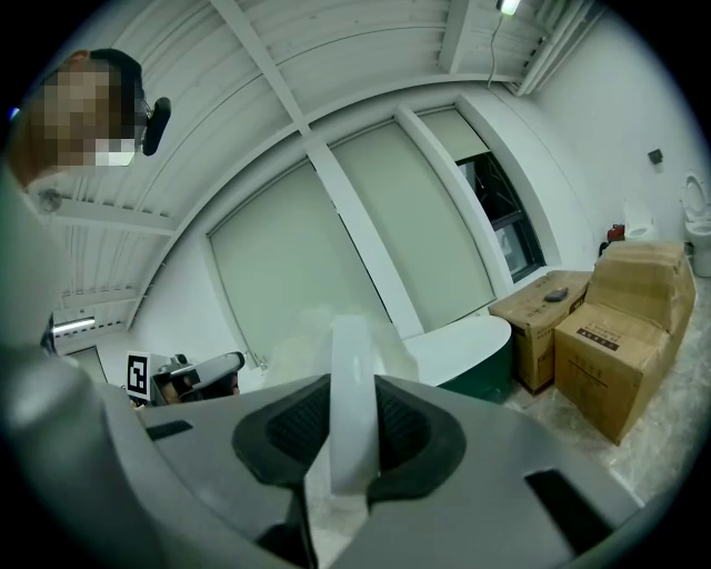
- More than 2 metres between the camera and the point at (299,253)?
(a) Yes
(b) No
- (b)
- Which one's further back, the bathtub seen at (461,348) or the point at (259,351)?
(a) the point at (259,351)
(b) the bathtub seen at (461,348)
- (a)
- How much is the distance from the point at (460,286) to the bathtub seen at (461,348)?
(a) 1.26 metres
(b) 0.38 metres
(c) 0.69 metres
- (c)
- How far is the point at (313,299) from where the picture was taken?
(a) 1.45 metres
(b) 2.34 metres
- (a)
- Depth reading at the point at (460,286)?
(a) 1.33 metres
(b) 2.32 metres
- (a)
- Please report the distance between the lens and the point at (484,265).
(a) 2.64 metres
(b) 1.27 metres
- (b)
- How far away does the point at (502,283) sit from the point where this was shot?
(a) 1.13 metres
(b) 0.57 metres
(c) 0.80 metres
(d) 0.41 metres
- (a)
